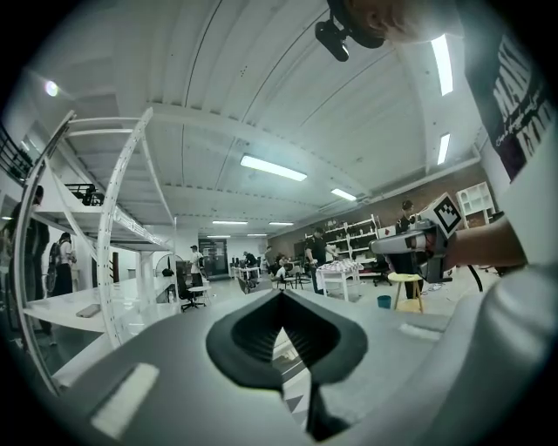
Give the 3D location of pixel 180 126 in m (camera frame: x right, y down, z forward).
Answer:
(-1.316, -1.292, 1.247)

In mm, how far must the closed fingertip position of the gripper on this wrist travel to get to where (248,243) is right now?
5435

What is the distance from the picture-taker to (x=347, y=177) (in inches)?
118.27

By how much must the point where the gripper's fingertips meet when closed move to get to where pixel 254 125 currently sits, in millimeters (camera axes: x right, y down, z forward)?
(-361, -1403, 1407)

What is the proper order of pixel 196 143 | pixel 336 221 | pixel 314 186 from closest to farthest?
pixel 196 143, pixel 314 186, pixel 336 221

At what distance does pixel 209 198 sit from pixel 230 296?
10.131 ft

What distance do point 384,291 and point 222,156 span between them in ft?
14.211

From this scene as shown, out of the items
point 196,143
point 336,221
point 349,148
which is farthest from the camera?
point 336,221

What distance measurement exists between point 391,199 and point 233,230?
19.374 feet

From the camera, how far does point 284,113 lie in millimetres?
1391

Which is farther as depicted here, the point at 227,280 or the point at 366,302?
the point at 227,280

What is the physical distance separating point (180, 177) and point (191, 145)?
38.93 inches

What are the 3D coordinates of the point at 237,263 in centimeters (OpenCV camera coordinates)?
(-170.4, 160.0, 498.7)

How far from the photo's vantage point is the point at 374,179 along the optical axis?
10.694 ft

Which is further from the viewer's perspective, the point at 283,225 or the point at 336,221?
the point at 283,225

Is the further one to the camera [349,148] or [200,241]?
[200,241]

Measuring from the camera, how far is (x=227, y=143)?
1748 mm

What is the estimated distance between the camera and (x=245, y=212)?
4817 millimetres

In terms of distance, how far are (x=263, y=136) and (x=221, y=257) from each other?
16.392 feet

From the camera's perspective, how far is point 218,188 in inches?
116.80

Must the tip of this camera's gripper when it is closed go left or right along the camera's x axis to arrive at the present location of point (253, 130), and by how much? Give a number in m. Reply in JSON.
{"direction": "left", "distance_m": 0.372}

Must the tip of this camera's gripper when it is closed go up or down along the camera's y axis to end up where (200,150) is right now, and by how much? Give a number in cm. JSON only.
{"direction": "up", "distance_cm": 123.6}

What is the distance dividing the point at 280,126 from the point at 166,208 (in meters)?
1.790

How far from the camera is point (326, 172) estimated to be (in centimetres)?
257.1

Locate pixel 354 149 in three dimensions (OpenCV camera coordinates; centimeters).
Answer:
(141.7, -142.4, 210.5)

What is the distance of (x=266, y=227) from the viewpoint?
549.5 cm

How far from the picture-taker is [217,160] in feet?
6.809
